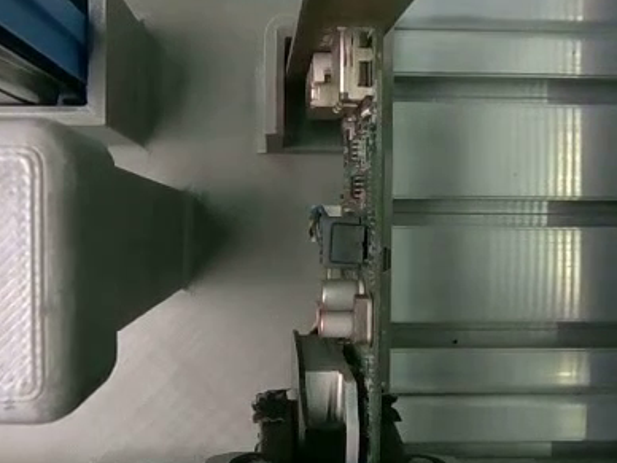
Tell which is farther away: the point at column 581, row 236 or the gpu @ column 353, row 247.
point at column 581, row 236
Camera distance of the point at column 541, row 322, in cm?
20.5
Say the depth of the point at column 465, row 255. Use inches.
8.0
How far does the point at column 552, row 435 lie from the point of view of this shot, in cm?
20.6
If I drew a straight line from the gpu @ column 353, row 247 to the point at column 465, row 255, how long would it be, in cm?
8.1
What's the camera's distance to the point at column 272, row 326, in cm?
19.7
